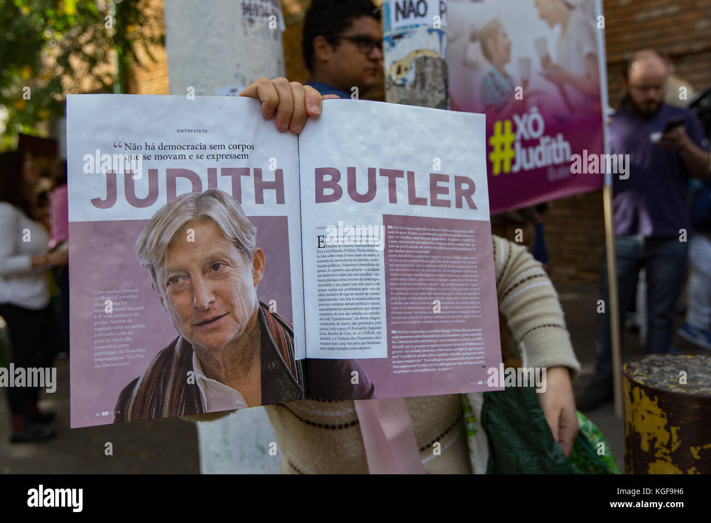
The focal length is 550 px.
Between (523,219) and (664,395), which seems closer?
(664,395)

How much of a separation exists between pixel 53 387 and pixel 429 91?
172cm

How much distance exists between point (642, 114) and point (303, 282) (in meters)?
3.40

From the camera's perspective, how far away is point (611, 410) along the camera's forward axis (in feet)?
12.5

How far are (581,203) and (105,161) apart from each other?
22.6ft

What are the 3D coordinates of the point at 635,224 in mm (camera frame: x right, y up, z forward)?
(1880, 252, 3682)

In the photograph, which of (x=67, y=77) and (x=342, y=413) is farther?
(x=67, y=77)

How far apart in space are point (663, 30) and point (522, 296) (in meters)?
6.13

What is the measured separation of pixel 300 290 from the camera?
3.79 ft

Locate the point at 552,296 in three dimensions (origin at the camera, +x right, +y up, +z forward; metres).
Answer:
(0.53, -0.09, 1.47)

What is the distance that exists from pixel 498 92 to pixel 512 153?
31 centimetres

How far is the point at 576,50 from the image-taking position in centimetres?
302

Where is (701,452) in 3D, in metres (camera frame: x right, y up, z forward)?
(0.79, -0.44, 1.25)

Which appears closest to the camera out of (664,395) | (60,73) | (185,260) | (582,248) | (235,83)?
(185,260)

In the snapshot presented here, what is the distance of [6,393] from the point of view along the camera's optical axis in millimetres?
3908

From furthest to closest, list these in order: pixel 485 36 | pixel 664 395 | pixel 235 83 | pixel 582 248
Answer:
pixel 582 248 → pixel 485 36 → pixel 235 83 → pixel 664 395

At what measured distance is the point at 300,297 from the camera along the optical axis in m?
1.16

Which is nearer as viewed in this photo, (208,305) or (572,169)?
(208,305)

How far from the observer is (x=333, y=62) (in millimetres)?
1907

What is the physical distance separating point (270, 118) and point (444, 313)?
56cm

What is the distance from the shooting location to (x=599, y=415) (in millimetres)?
3736

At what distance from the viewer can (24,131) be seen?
20.5 feet

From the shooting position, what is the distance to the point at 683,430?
1.26 meters
